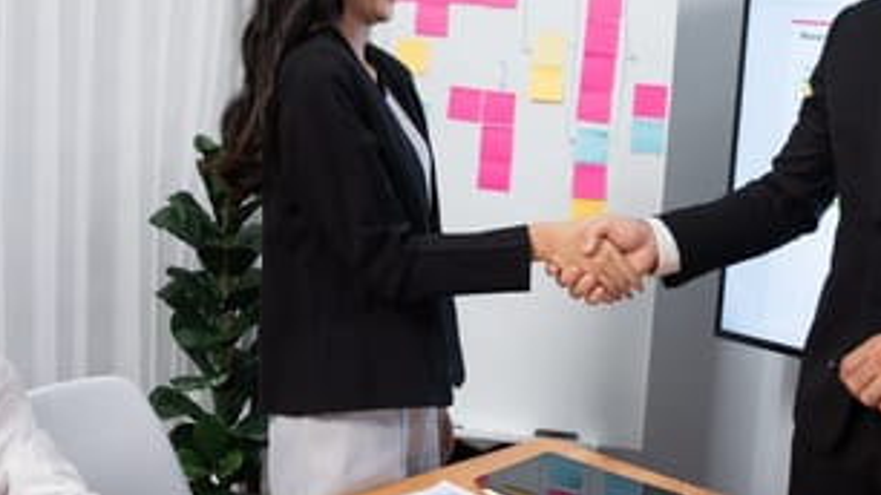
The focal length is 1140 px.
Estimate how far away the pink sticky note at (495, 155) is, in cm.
318.9
